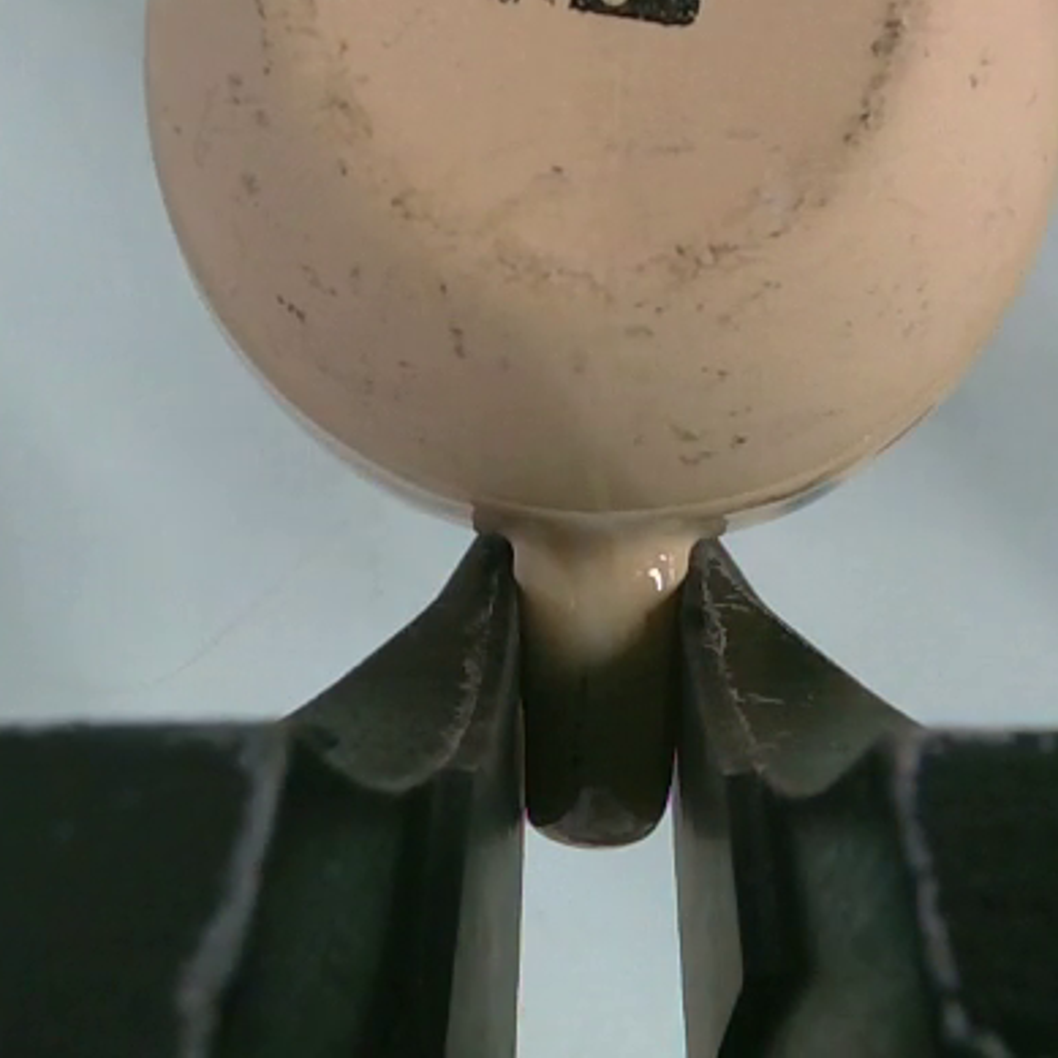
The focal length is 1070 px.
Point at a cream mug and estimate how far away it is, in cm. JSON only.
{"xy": [607, 99], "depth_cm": 9.3}
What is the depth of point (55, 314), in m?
0.442
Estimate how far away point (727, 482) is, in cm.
10.0
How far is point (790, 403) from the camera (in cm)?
9.7
